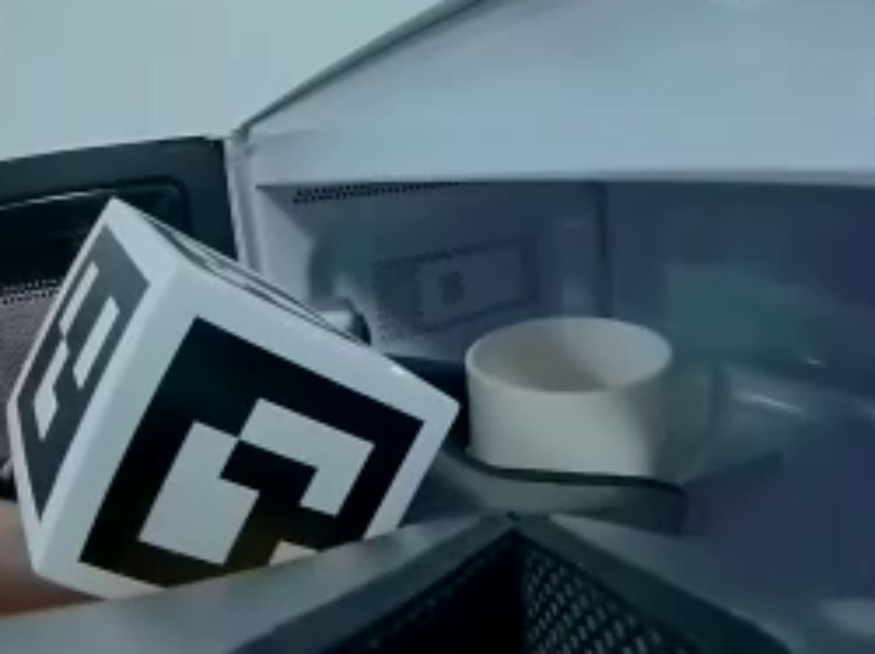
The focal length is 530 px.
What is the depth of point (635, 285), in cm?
42.4
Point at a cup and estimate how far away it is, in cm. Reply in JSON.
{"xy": [551, 372], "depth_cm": 23.2}
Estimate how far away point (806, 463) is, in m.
0.286
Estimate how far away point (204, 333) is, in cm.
8.5
